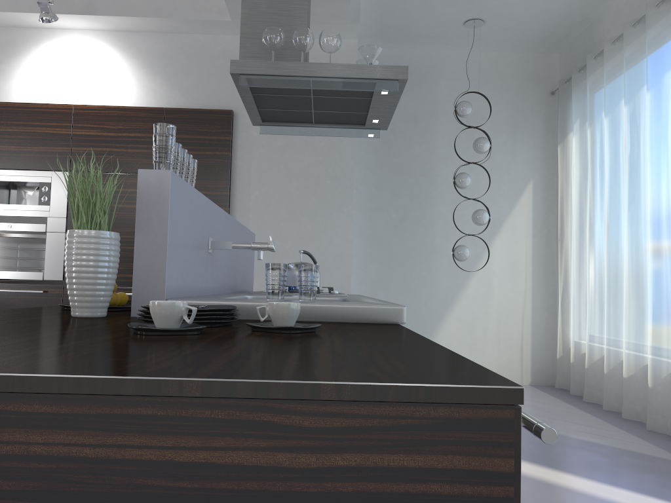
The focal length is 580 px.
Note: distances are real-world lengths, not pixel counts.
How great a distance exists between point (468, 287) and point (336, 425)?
5557 millimetres

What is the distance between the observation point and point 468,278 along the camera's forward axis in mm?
6045

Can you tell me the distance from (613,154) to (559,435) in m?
2.35

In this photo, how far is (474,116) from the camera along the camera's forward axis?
6147 mm

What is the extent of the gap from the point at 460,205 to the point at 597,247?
4.91ft

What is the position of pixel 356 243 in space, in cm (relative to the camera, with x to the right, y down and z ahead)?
(21, -9, 604)

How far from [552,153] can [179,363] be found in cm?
604

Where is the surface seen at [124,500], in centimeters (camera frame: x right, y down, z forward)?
(-24, 28, 65)

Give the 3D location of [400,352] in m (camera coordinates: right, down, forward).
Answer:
(0.11, 0.17, 0.99)

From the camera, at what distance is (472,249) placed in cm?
606

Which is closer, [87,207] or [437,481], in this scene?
[437,481]

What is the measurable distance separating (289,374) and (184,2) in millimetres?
4982

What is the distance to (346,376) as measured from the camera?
0.70m

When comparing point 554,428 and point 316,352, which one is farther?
point 554,428

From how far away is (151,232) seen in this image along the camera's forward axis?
5.75 ft

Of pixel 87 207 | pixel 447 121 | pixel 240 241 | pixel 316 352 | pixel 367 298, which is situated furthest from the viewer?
pixel 447 121

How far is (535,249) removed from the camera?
6.08m

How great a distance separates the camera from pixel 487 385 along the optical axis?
2.19 ft

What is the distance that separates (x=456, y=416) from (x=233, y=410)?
0.83ft

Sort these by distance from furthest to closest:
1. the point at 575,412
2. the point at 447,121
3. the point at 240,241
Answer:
the point at 447,121
the point at 575,412
the point at 240,241

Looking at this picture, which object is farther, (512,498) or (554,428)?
(554,428)

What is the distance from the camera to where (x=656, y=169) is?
13.7 ft

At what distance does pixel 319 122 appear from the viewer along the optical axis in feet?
12.6
